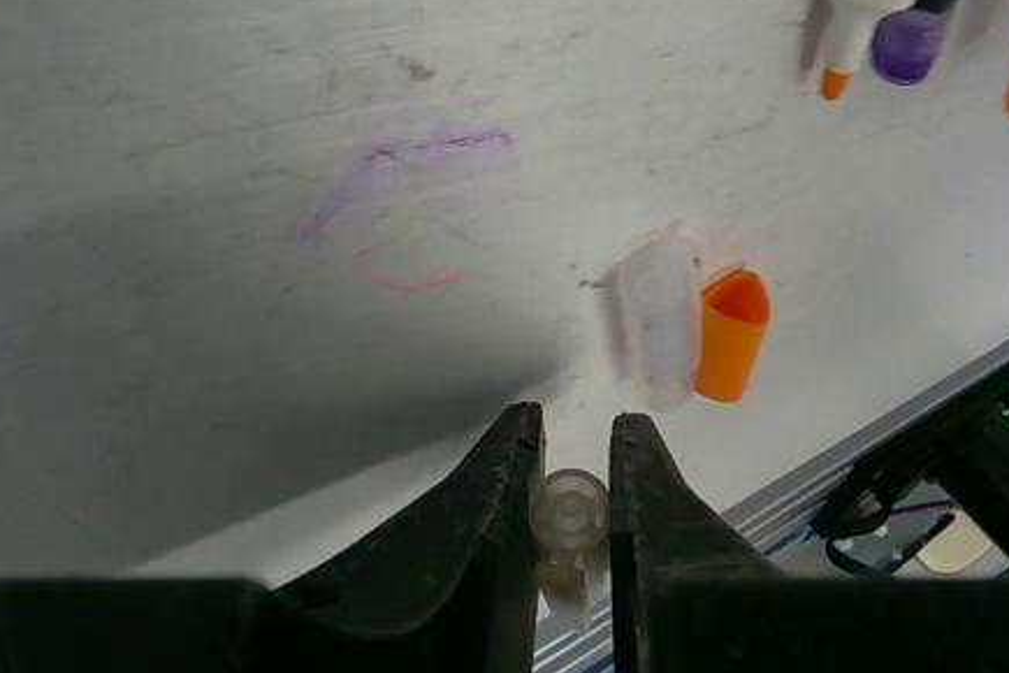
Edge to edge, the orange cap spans 1.1 cm.
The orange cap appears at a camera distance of 16.7 cm.
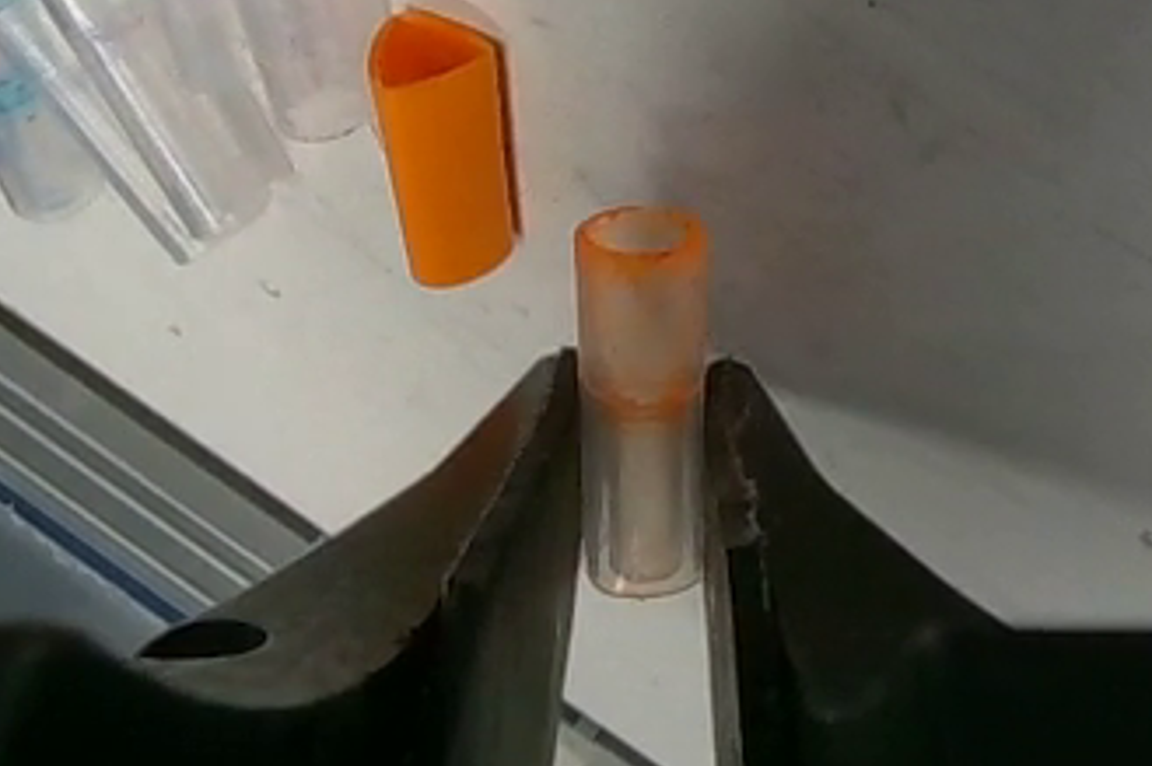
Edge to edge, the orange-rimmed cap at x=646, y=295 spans 1.2 cm.
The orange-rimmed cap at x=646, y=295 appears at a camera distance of 13.0 cm.
